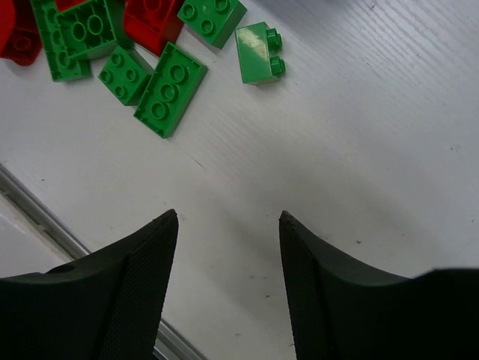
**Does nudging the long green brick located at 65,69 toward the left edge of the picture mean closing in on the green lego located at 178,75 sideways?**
no

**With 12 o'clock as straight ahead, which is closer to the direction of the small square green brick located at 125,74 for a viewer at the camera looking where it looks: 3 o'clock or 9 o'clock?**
9 o'clock

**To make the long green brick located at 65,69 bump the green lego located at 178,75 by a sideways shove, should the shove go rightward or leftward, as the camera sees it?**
rightward

